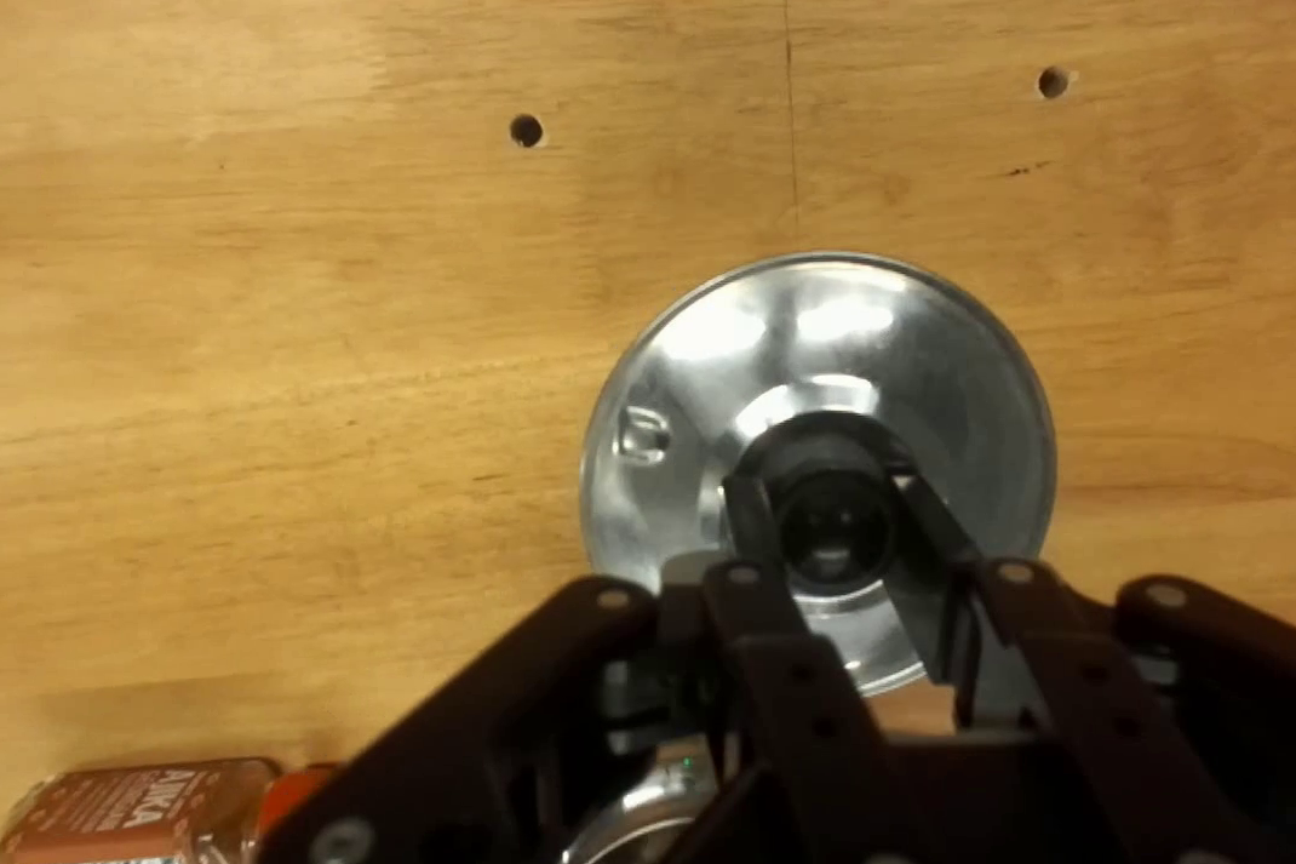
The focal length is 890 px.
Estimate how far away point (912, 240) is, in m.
0.280
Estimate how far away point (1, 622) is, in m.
0.306
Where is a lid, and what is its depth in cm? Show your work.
Position in the image: (824, 331)
Edge pixels: (587, 433), (1042, 393)
Apparent span = √((1042 − 587)² + (433 − 393)²) = 457 px
Actual span ≈ 8.9 cm
Distance from the camera = focal length × actual span / apparent span = 890 × 8.9 / 457 = 17.3 cm
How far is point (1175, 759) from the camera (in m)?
0.083
